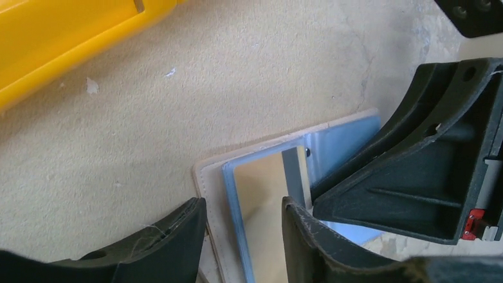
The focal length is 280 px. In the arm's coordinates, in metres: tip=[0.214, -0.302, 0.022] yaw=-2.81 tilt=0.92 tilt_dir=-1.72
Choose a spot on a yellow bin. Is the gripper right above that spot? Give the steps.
Yellow bin: at (40, 35)
Spot straight below the gripper: (227, 198)
Offset right in the picture ≈ -0.082 m
Offset up in the picture ≈ 0.064 m
Picture right, in the arm's axes = (cos(yaw), sin(yaw)) = (cos(-2.81), sin(-2.81)) = (-0.946, -0.326)
Picture up, in the arm's axes = (-sin(yaw), cos(yaw)) = (0.326, -0.946)
Move = offset right × picture right + offset up × picture up = -0.082 × (-0.946, -0.326) + 0.064 × (0.326, -0.946) = (0.098, -0.034) m
New position = tip + move = (0.214, -0.302) + (0.098, -0.034) = (0.312, -0.336) m
Length of the move = √(0.098² + (-0.034)²) = 0.104 m
Lined up (within 0.02 m)? 0.104 ≥ 0.02, so no
